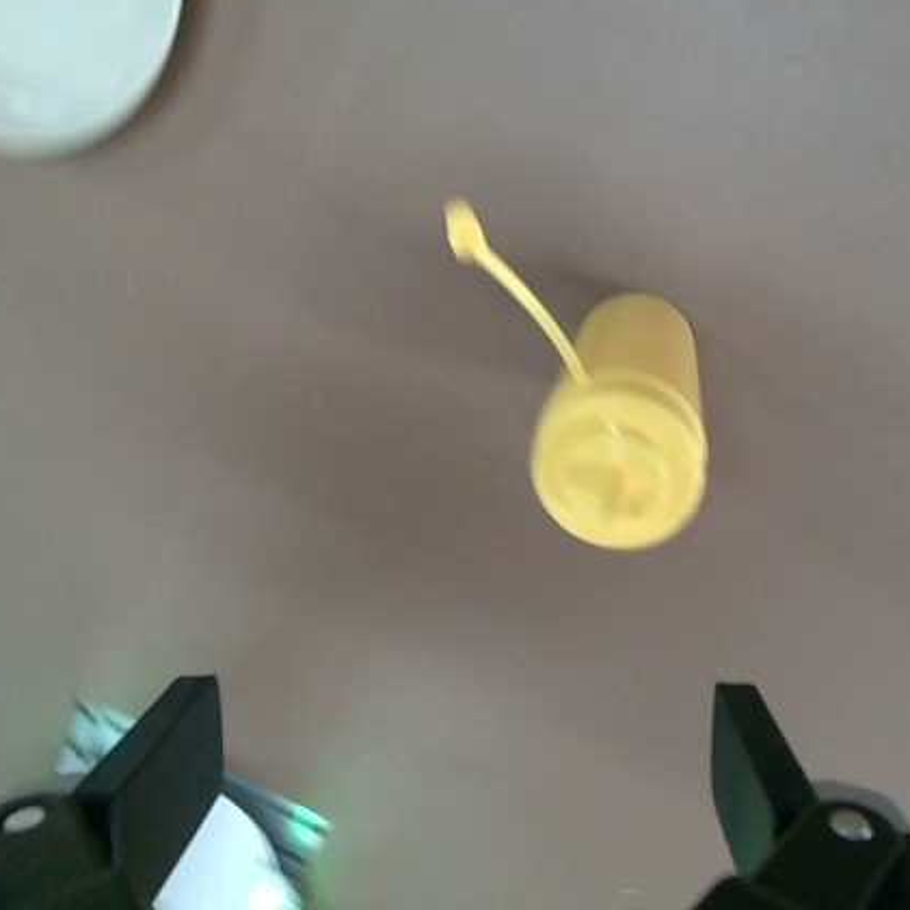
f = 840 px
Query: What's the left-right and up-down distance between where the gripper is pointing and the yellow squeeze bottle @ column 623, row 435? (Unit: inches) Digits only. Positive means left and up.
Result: [-1.7, 1.2]
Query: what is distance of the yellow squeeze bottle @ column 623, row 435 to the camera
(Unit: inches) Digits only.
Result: 11.5
